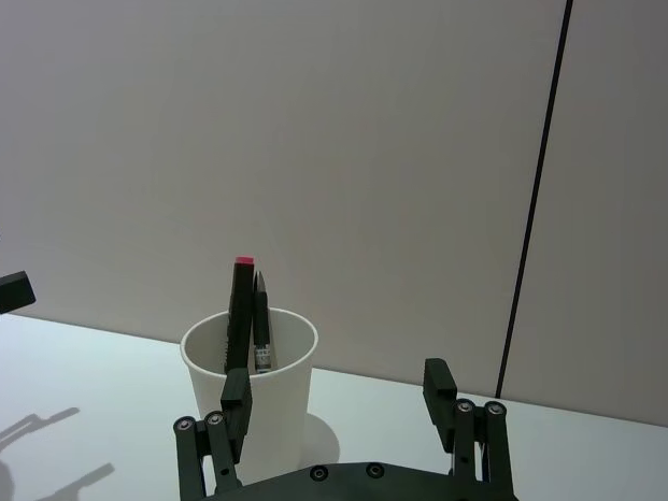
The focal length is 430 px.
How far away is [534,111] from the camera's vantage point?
0.316 metres

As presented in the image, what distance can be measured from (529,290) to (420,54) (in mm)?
214

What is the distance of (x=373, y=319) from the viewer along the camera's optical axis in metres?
0.411

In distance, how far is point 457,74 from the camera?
321 millimetres

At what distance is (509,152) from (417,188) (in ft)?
0.247

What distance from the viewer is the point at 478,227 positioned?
35.5 cm

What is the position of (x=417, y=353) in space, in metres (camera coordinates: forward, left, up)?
(0.410, -0.081, -0.099)

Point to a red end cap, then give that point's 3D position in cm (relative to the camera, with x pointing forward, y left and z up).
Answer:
[244, 260], at (31.6, 6.7, -0.8)

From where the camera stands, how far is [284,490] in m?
0.101

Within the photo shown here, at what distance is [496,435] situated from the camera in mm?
133

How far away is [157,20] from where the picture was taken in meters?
0.364

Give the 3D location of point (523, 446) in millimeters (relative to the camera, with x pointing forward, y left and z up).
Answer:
(345, -155, -161)

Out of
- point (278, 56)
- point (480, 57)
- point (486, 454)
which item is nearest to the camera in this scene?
point (486, 454)

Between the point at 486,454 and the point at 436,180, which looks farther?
the point at 436,180

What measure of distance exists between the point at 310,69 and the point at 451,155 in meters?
0.135

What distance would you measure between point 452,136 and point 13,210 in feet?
1.592

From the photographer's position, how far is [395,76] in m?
0.333

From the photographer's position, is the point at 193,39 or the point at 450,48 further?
the point at 193,39
